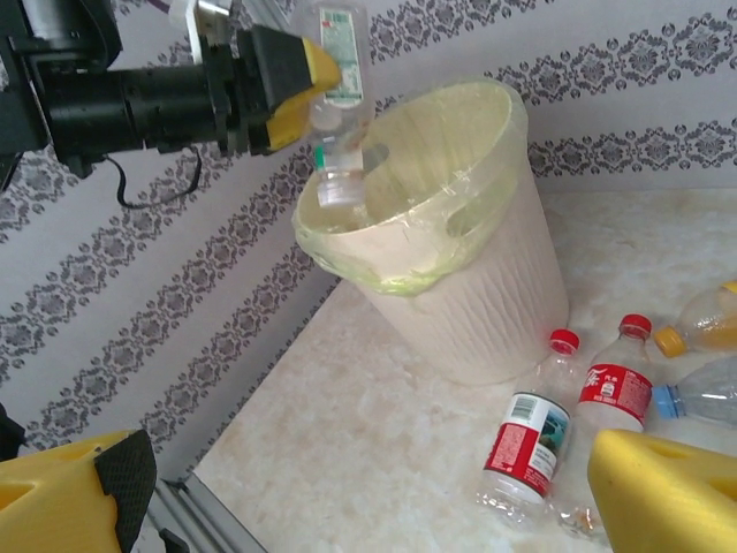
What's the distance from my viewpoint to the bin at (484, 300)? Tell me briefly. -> Roughly 18.7 in from the viewpoint.
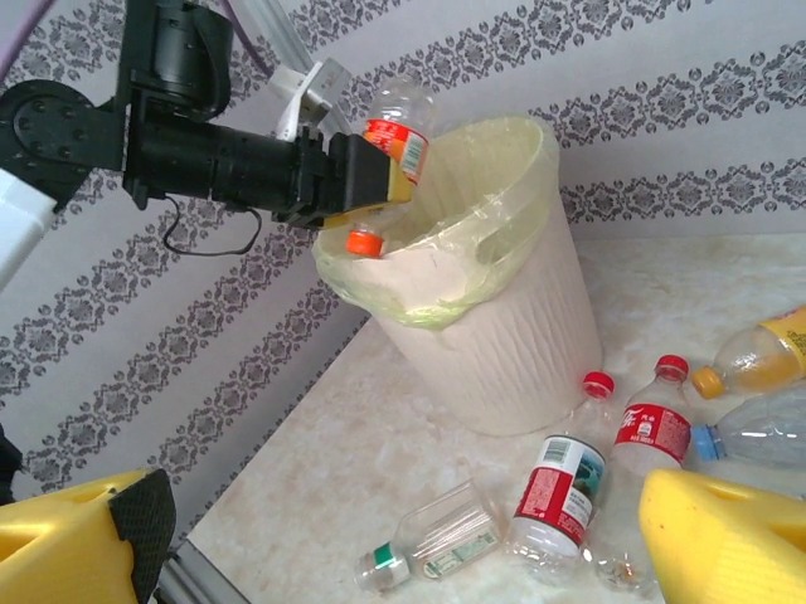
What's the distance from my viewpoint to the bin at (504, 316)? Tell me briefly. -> Roughly 18.7 in from the viewpoint.
